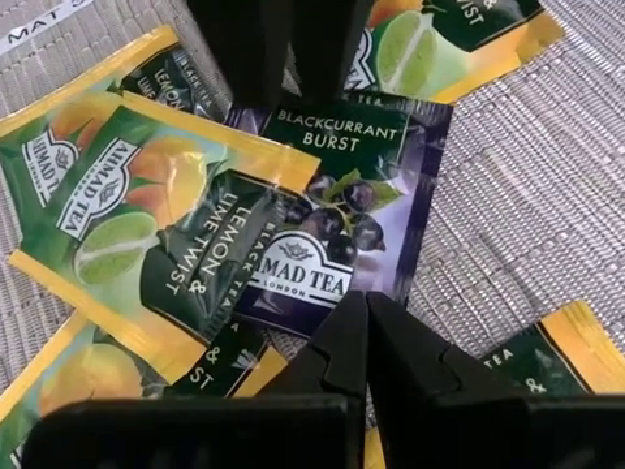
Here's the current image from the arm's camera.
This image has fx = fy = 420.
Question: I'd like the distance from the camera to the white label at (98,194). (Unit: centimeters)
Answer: The z-distance from the camera to the white label at (98,194) is 12.1 centimeters.

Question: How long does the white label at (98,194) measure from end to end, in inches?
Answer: Tip to tip, the white label at (98,194) measures about 1.2 inches.

